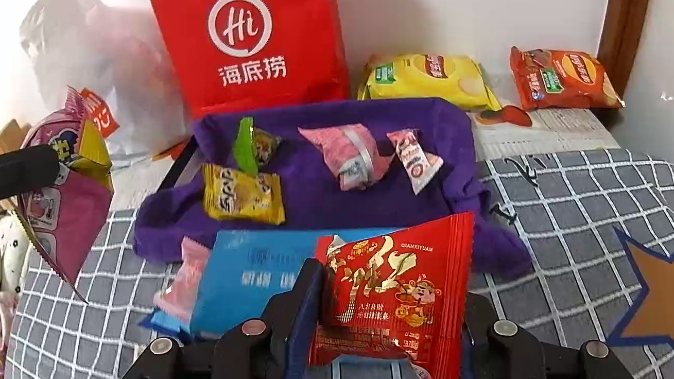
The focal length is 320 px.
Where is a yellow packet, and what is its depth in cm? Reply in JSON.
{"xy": [242, 197], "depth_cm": 27.7}
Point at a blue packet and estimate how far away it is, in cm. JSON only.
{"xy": [255, 279], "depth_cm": 19.1}
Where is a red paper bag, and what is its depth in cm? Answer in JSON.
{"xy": [255, 27], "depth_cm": 32.2}
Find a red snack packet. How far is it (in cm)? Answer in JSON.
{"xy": [399, 295], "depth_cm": 8.8}
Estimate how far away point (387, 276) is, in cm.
9.3
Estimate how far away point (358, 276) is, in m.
0.098
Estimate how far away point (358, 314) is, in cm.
9.0
